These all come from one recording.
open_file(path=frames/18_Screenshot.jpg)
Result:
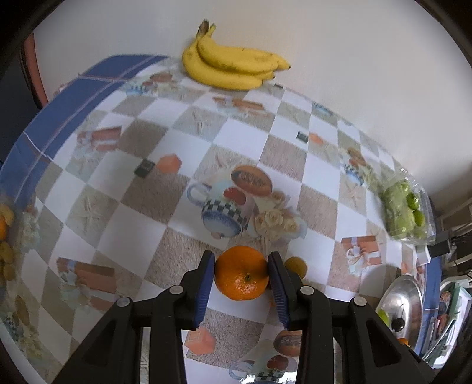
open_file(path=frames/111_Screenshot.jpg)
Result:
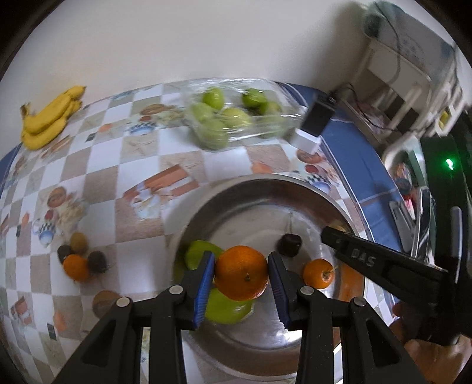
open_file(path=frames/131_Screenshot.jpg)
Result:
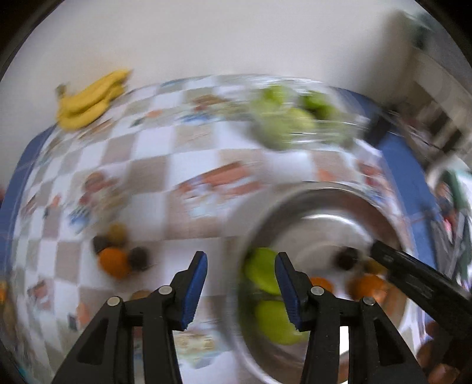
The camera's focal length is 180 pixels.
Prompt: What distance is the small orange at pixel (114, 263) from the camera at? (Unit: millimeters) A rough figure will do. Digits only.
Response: 144

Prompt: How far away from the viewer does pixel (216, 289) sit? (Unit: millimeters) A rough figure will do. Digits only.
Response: 167

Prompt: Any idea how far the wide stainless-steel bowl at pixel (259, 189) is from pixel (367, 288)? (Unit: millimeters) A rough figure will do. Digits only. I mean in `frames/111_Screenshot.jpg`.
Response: 188

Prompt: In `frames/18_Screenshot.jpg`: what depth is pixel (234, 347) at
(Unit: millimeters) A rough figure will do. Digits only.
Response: 144

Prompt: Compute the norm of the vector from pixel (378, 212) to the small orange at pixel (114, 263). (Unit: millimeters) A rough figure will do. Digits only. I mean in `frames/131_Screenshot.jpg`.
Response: 305

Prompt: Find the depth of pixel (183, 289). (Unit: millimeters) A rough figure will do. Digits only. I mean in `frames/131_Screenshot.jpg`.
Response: 78

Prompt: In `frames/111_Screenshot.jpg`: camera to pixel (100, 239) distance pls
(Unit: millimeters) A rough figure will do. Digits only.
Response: 176

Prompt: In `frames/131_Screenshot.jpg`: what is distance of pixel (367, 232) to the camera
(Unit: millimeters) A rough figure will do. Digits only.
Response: 191

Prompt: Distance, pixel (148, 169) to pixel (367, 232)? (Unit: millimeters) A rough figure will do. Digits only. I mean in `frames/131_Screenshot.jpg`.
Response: 304

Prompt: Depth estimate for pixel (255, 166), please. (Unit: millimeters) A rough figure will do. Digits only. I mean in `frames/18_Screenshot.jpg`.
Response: 229

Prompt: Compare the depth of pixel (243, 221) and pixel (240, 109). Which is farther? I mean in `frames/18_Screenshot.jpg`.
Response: pixel (240, 109)

